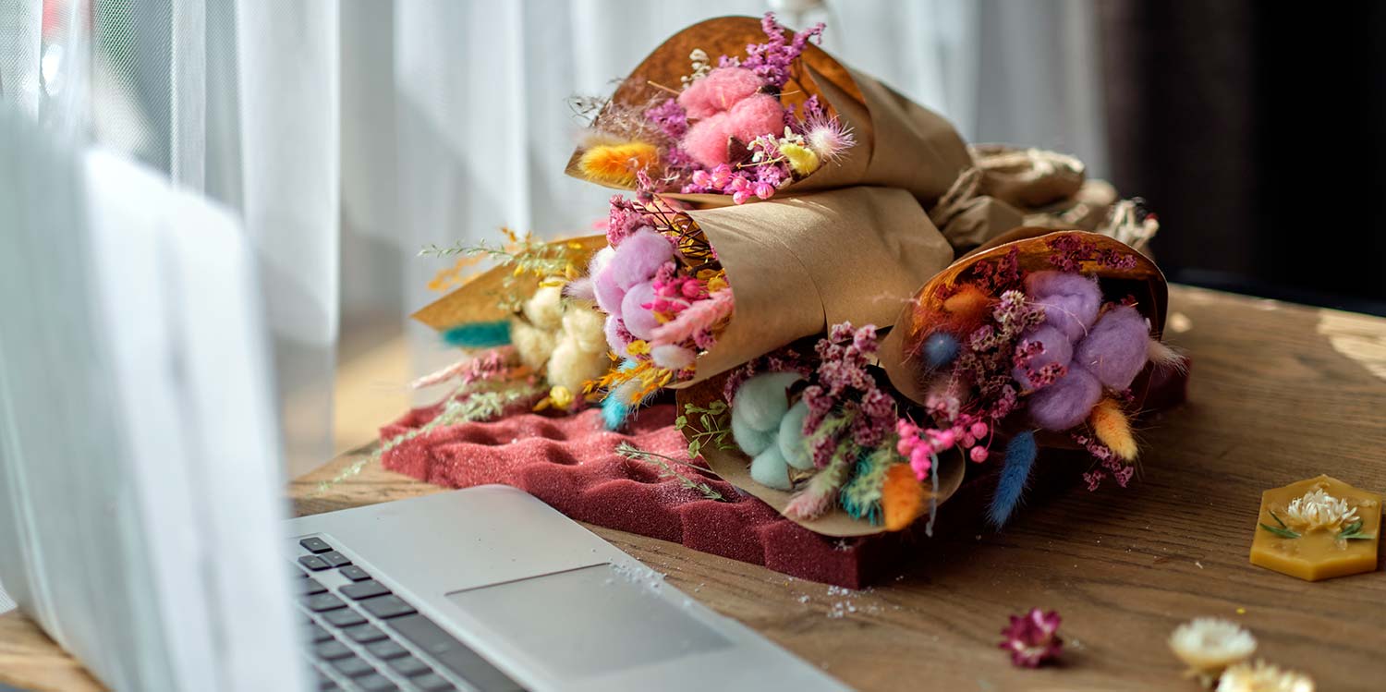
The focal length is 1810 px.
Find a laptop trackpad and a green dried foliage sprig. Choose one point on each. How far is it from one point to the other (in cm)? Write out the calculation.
Laptop trackpad: at (589, 620), depth ≈ 63.9 cm
Green dried foliage sprig: at (451, 414), depth ≈ 82.6 cm
Gap across the image ≈ 9.9 cm
Depth gap = 82.6 - 63.9 = 18.7 cm
Straight-line distance = √(gap across the image² + depth gap²) = √(9.9² + 18.7²) = 21.2 cm
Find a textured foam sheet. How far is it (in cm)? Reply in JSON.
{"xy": [664, 503], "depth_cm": 72.1}
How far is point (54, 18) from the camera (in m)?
0.763
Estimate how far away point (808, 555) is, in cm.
67.9
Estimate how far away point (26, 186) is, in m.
0.580
